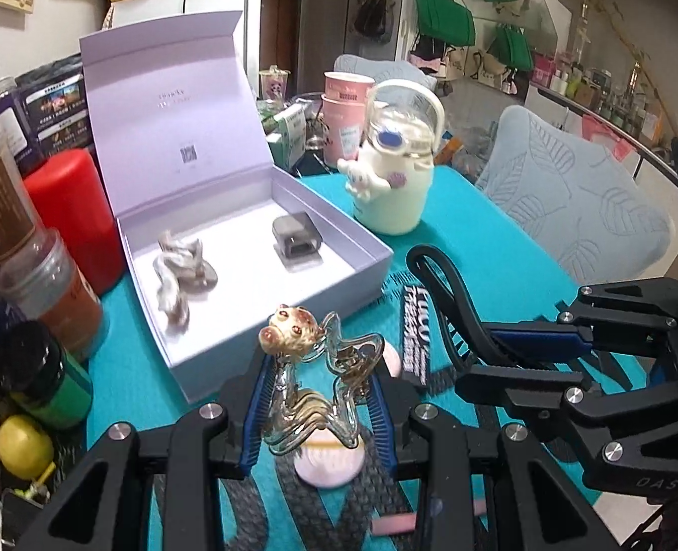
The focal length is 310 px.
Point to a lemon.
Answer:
(24,445)

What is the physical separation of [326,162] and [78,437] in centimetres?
56.6

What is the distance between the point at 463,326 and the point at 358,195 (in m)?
0.26

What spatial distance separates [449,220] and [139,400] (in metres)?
0.46

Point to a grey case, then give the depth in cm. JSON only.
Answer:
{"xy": [295, 239], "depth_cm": 32.2}

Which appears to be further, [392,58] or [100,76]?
[392,58]

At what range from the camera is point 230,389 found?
8.7 cm

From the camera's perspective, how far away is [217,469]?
0.06 m

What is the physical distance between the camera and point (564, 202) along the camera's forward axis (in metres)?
0.46

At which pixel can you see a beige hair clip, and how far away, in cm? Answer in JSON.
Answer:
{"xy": [178, 274], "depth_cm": 27.5}

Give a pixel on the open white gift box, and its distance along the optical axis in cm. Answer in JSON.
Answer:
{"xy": [357, 279], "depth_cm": 27.0}

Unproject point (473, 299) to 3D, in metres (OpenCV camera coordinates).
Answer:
(0.158, 0.028, 0.337)

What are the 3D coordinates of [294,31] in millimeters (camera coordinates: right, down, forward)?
(-482, -3011, 2912)

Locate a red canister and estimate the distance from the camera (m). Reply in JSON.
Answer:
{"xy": [69, 219], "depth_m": 0.205}

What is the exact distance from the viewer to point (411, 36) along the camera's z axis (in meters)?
1.50

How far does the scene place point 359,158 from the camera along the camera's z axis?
1.178ft

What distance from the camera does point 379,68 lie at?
762 millimetres

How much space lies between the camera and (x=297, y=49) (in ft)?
10.01

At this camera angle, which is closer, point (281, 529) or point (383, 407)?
point (383, 407)

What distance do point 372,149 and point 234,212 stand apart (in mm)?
200

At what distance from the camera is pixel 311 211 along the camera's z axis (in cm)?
36.7

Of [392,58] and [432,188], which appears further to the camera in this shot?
[392,58]

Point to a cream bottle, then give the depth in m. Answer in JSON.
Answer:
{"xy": [392, 183], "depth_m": 0.333}
